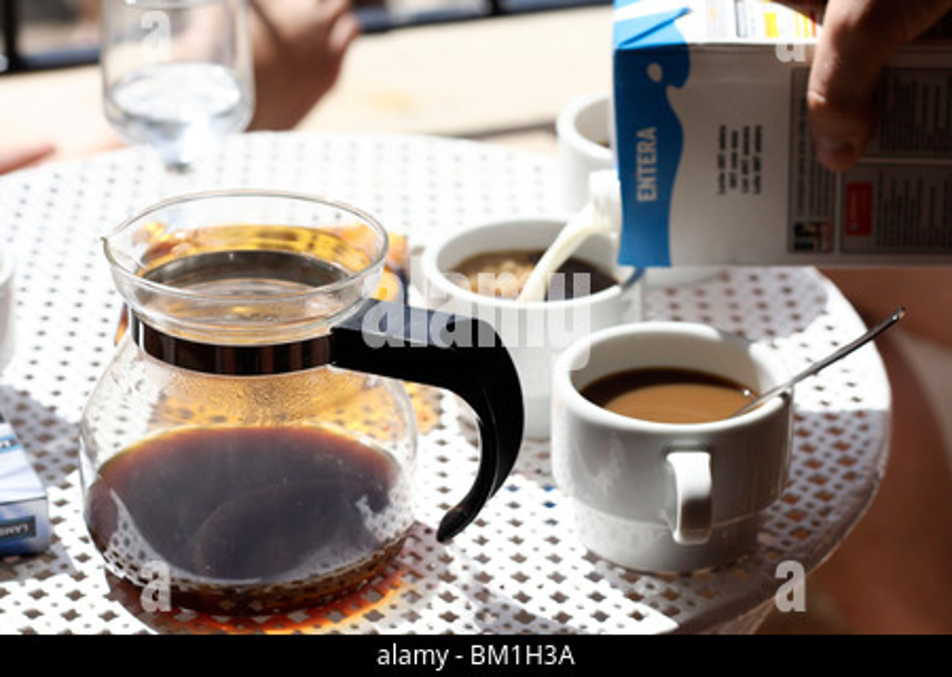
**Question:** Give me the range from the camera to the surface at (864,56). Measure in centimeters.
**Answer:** Approximately 82.1 centimeters

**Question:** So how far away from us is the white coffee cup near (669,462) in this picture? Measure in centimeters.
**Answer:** Approximately 77.2 centimeters

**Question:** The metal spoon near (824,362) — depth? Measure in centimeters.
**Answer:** Approximately 80.9 centimeters

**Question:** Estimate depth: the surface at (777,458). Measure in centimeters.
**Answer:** Approximately 78.7 centimeters

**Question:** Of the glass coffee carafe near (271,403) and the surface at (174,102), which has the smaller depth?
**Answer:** The glass coffee carafe near (271,403)

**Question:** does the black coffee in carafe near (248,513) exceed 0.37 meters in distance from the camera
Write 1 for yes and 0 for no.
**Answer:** 1

